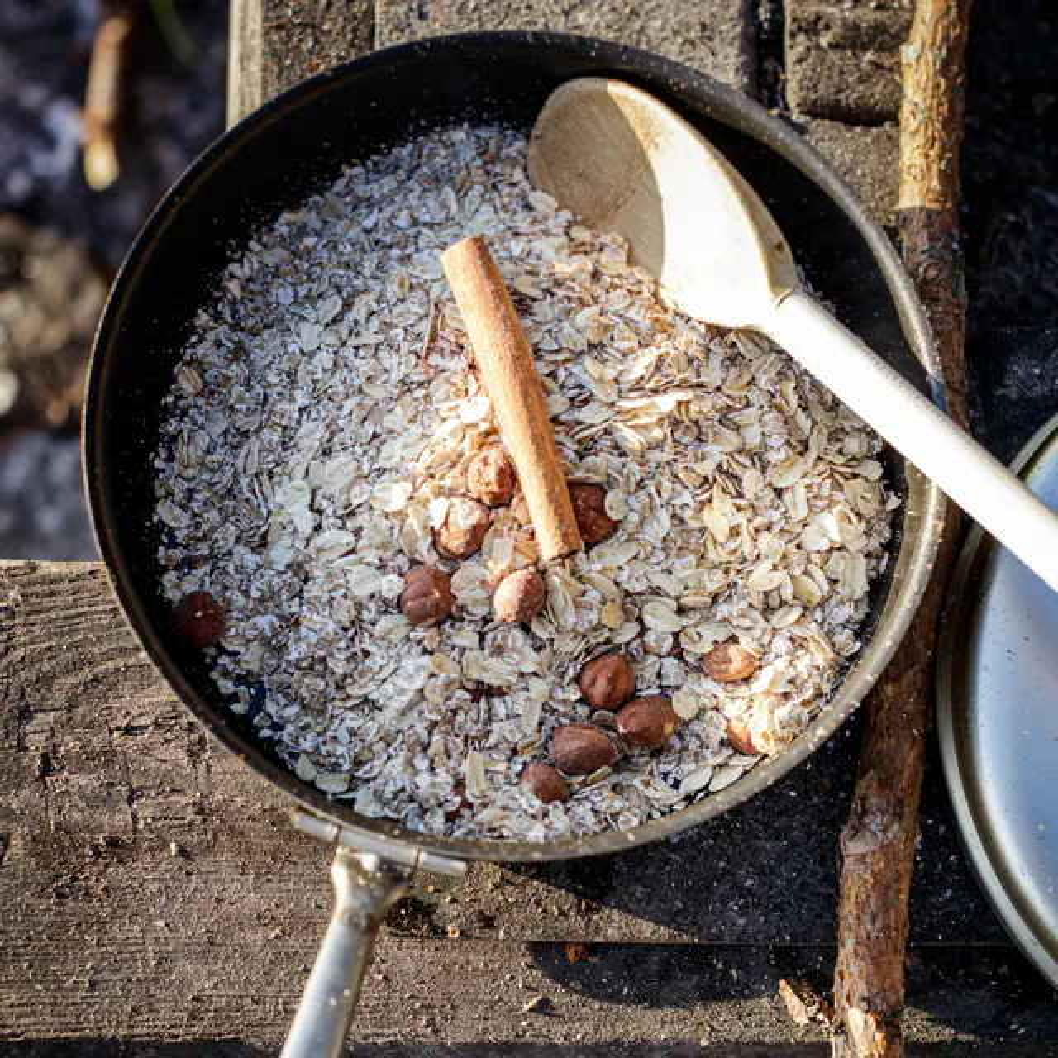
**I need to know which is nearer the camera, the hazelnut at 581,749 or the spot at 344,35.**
the hazelnut at 581,749

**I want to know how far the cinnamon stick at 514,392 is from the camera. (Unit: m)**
0.354 metres

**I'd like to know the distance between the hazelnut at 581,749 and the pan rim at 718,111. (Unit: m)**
0.164 metres

